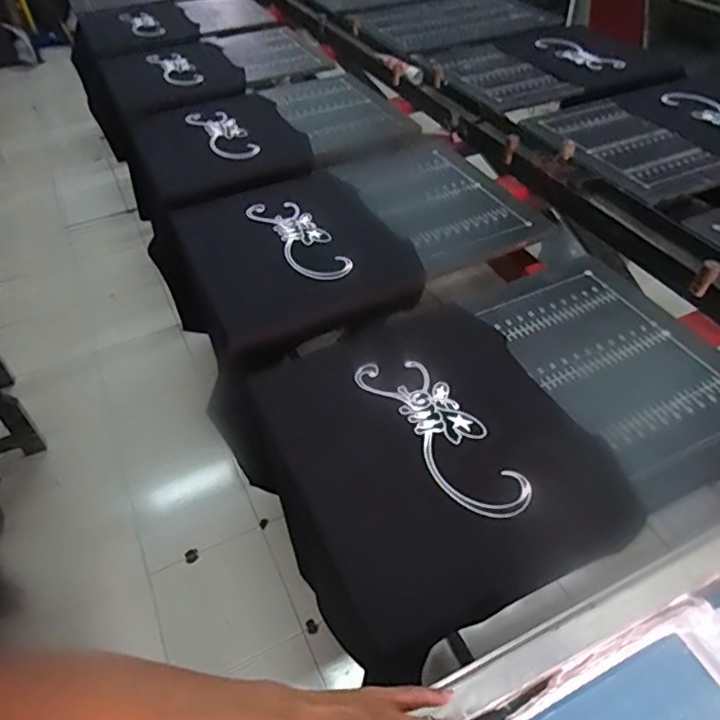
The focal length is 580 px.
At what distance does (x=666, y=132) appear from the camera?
48.16 inches

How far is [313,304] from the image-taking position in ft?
2.987

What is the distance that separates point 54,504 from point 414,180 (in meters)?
1.324

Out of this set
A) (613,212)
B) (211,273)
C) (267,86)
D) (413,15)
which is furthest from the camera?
(413,15)

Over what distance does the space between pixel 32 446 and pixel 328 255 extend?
1118mm

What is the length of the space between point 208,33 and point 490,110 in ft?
3.277

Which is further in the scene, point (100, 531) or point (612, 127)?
point (100, 531)

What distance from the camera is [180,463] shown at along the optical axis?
1666 mm

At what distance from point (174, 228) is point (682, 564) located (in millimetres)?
1017

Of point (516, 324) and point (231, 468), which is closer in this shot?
point (516, 324)

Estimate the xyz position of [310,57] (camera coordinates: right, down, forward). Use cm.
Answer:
(-13.4, -82.2, 157.9)

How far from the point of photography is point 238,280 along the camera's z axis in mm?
1258

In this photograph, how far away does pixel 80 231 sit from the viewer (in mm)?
2196

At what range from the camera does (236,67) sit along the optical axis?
1.520 m

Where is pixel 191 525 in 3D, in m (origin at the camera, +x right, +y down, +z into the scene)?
(-0.429, 0.423, 1.483)

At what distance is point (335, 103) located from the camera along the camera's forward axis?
1385 mm

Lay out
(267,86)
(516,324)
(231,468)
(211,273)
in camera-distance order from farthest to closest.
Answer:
(231,468), (267,86), (211,273), (516,324)

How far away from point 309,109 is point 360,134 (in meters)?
0.168

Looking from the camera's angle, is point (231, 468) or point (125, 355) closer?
point (231, 468)

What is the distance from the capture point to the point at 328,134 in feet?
4.229

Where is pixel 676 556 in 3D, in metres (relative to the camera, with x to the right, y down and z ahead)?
(0.313, 0.194, 0.576)

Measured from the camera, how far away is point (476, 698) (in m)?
0.490

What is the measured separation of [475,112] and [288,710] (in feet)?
4.298
